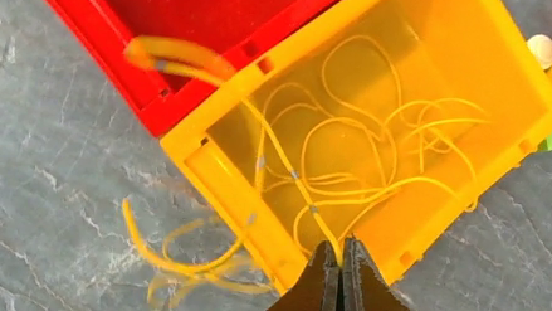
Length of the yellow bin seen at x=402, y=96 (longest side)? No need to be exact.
18cm or so.
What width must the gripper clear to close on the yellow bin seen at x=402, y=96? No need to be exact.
About 12cm across.
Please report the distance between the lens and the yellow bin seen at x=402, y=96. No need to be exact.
About 35cm from the camera.
